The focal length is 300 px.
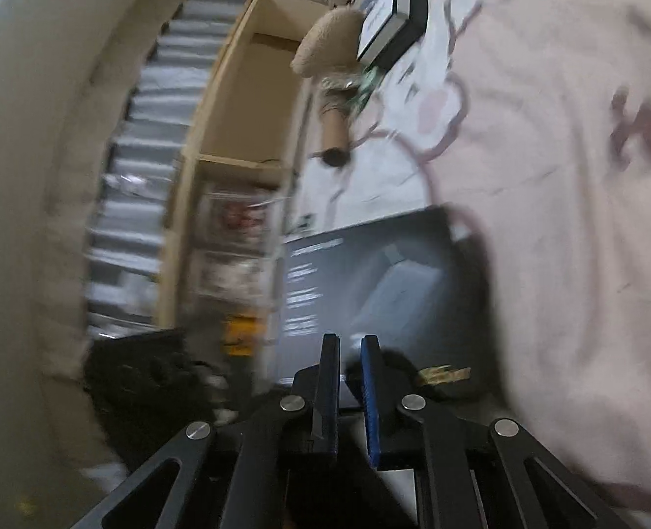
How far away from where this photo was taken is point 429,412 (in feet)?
0.23

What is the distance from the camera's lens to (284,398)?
8.1cm

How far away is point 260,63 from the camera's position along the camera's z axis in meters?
0.97

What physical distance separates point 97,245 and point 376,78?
39.81 inches

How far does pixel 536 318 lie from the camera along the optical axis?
0.348 ft

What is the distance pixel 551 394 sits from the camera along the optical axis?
0.290 feet

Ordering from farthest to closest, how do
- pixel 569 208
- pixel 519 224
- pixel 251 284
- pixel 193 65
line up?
pixel 193 65, pixel 251 284, pixel 519 224, pixel 569 208

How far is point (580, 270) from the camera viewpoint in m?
0.09

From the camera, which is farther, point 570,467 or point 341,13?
point 341,13

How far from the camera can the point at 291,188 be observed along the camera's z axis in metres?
0.75

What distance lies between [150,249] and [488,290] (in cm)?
103.0

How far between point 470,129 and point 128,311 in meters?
0.84

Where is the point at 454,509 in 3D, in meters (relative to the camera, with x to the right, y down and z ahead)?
(0.023, 0.045, 0.039)

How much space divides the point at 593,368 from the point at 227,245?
2.733ft

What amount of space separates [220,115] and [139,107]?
15.37 inches

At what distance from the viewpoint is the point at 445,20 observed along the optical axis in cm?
21.2

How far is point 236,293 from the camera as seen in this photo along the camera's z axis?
2.644 ft

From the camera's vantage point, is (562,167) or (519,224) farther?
(519,224)

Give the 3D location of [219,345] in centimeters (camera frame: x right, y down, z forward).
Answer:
(-31.0, 23.3, 82.0)

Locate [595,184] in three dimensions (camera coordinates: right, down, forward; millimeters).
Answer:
(107, -33, 83)

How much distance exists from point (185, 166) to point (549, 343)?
0.79 meters

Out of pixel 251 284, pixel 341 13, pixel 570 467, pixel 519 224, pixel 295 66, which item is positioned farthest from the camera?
pixel 251 284

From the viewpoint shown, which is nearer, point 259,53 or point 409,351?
point 409,351
